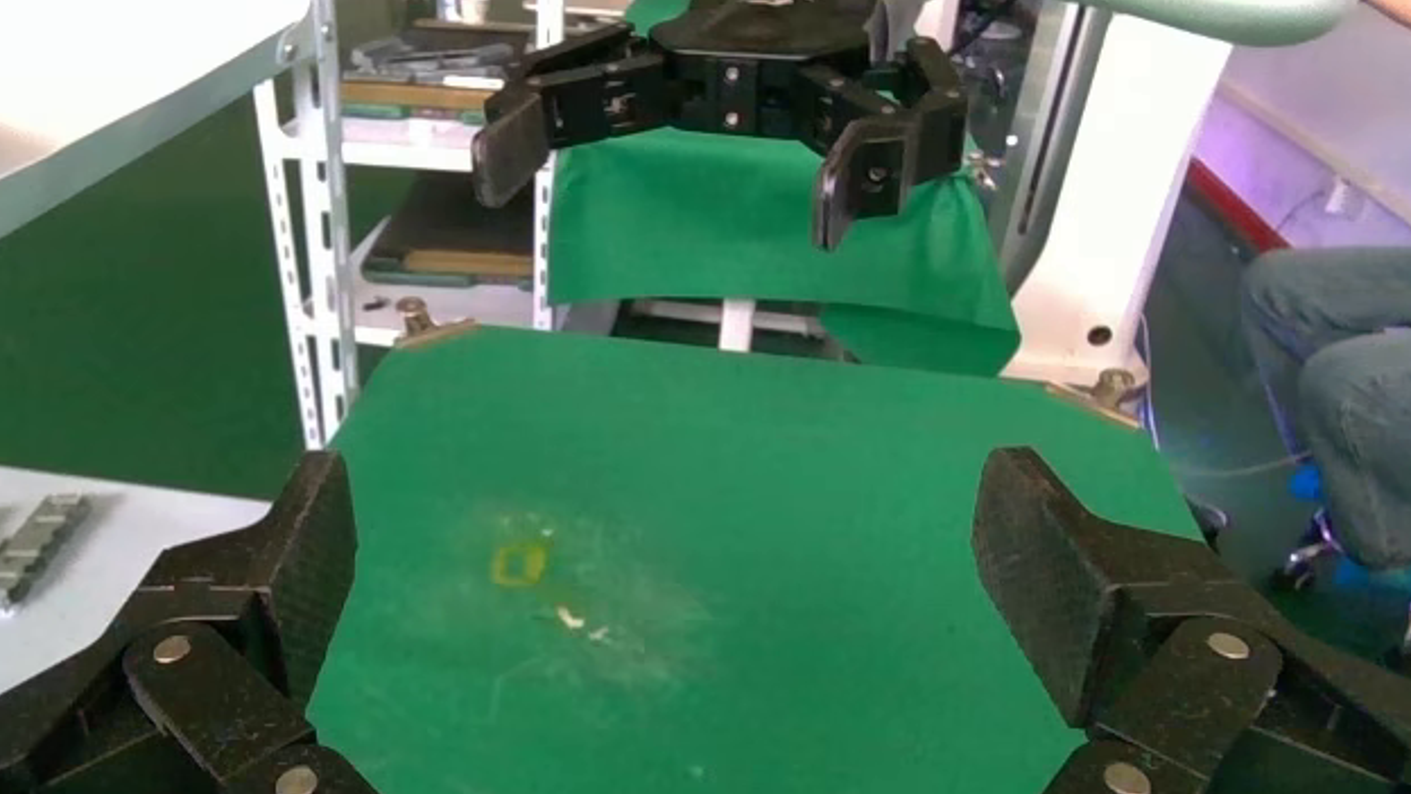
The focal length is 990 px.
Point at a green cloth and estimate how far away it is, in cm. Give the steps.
Location: (679, 220)
Edge pixels: (557, 199), (1003, 286)
Span in the image = √((1003 − 557)² + (286 − 199)²) = 454 px
Actual span ≈ 74.6 cm
Distance = focal length × actual span / span in the image = 990 × 74.6 / 454 = 162.7 cm
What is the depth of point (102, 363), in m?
2.613
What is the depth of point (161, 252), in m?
3.208
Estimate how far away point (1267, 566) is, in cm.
226.2
